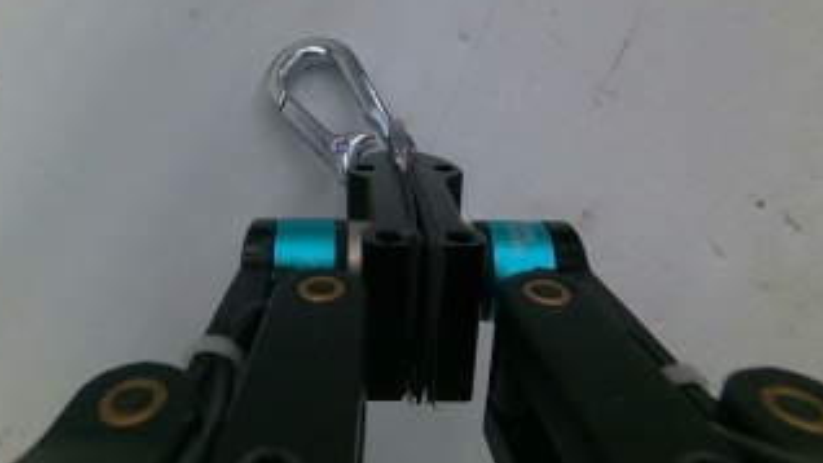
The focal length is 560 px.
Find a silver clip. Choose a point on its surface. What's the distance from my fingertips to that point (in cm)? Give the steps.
Where the fingertips would meet: pixel (392, 210), depth ≈ 11.4 cm
Silver clip: pixel (314, 53), depth ≈ 14.2 cm
Forward = object depth - fingertip depth = 14.2 - 11.4 = 2.8 cm
Right of the fingertips ≈ -1.7 cm
Down from the fingertips ≈ -3.8 cm
Total distance = √(forward² + right² + down²) = √(2.8² + (-1.7)² + (-3.8)²) = 5.0 cm
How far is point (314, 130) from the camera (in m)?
0.139
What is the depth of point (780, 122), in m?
0.141
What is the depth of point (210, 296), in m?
0.133
